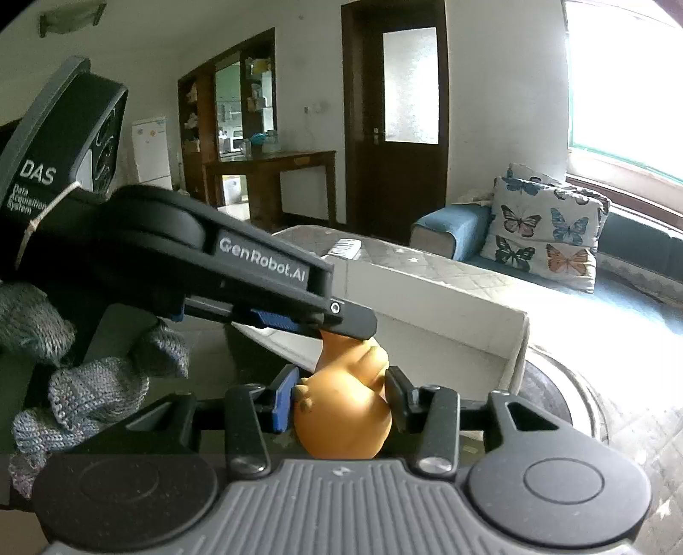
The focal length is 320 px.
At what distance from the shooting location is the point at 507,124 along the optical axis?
4.987ft

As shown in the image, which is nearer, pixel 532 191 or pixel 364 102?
pixel 532 191

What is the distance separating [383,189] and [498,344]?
7.594 ft

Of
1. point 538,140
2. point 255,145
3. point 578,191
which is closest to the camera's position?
point 578,191

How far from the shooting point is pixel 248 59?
259.0 centimetres

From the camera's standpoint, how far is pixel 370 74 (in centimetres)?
212.0

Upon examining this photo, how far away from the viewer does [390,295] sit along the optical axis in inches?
16.27

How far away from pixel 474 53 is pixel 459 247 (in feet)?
4.446

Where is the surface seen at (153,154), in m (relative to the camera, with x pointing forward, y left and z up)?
(3.327, 2.455, 1.835)

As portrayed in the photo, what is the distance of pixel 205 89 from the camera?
3390 millimetres

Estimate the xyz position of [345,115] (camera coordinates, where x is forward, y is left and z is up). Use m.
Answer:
(2.203, -0.031, 1.404)

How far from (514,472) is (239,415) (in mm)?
69

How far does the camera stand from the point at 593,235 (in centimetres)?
115.7

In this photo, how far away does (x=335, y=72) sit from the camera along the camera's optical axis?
207.7 cm

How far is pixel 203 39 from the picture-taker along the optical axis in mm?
2792

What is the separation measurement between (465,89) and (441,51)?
1.072ft

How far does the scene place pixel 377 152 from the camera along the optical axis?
2.383m

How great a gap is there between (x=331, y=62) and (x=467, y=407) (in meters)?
2.733

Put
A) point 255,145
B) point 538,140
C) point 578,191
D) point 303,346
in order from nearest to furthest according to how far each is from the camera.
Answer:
1. point 303,346
2. point 578,191
3. point 538,140
4. point 255,145

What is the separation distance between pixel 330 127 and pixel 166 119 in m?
2.974

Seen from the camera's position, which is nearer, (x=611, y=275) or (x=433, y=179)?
(x=611, y=275)

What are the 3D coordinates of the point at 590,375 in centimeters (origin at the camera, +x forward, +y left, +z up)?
(30.9, -32.3, -10.5)

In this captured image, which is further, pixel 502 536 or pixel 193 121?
pixel 193 121
